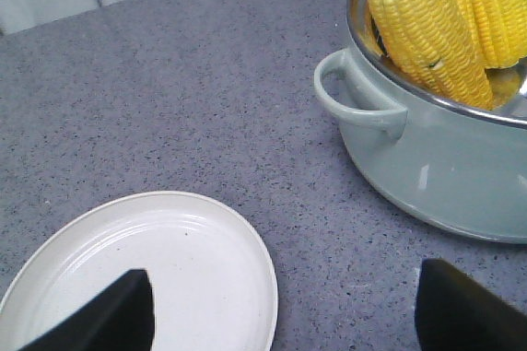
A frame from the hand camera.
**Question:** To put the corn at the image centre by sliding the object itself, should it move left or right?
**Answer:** left

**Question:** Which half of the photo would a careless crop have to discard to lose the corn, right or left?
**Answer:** right

